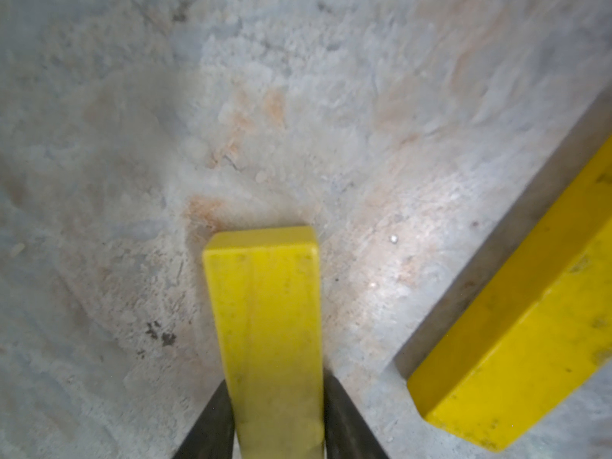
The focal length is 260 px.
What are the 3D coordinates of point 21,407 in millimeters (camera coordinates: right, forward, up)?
(-115, 89, -67)

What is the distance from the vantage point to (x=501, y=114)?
0.068m

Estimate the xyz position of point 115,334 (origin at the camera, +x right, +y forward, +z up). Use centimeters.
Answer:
(-6.6, 8.1, -3.4)

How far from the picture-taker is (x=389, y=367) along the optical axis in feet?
0.299

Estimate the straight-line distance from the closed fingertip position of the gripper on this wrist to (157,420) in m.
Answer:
0.053

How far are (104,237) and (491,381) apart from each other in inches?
4.61

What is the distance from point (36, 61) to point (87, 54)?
13mm

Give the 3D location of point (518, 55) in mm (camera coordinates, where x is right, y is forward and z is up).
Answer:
(47, 64, 36)

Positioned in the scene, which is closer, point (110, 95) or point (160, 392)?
point (110, 95)

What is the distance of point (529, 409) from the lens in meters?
0.079

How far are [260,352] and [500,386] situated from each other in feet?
0.222

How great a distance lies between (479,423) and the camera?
0.080 metres

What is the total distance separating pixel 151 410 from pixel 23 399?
52 mm

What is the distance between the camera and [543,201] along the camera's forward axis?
0.075 metres

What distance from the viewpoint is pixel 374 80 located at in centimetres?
6.4

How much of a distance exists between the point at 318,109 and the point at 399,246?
0.042 meters

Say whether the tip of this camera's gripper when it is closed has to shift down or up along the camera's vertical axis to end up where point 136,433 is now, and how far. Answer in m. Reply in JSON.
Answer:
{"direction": "down", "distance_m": 0.024}

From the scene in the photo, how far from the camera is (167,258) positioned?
74 millimetres

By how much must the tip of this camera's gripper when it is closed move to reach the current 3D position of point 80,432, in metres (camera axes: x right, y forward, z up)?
(-0.085, 0.002, -0.025)

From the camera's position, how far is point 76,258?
2.83 inches

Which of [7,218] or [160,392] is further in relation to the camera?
[160,392]

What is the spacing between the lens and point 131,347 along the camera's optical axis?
83mm

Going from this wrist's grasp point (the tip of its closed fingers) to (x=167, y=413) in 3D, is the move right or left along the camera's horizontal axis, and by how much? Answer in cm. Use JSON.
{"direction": "left", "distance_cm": 4.5}
